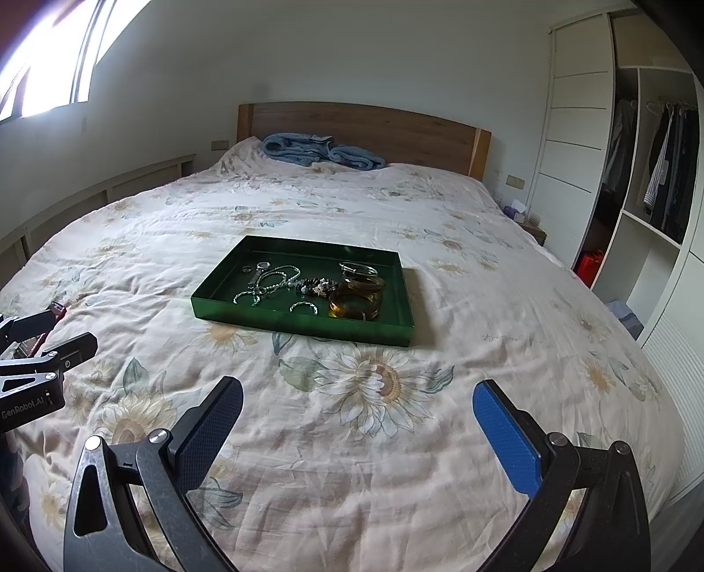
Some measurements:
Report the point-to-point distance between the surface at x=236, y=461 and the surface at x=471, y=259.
24.2 inches

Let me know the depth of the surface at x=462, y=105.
58.6 inches

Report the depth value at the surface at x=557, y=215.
58.1 inches

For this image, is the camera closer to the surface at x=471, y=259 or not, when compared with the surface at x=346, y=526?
no

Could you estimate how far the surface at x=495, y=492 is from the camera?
7.2 inches

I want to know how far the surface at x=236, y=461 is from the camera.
7.4 inches

